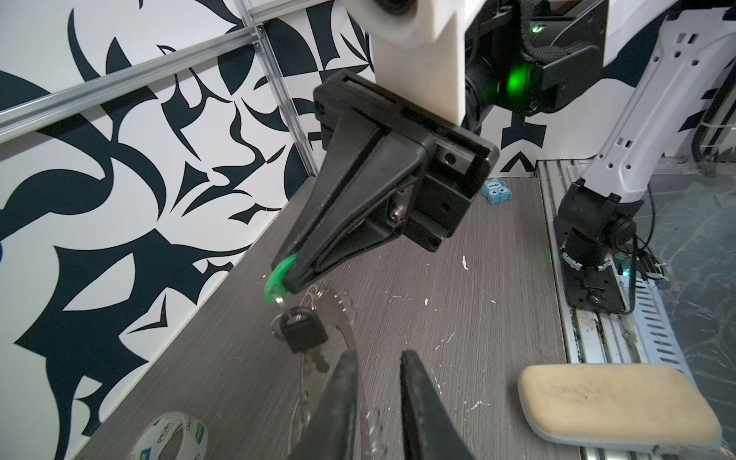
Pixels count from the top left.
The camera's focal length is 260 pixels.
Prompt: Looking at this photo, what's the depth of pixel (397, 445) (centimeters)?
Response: roughly 33.7 centimeters

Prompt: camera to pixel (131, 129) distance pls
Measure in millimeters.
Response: roughly 489 millimeters

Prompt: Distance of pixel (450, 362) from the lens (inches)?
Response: roughly 15.4 inches

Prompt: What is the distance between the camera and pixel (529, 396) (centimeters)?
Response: roughly 30.9 centimeters

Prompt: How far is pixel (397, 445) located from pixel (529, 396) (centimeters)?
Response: roughly 17.7 centimeters

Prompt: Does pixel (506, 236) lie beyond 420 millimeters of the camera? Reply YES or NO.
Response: YES

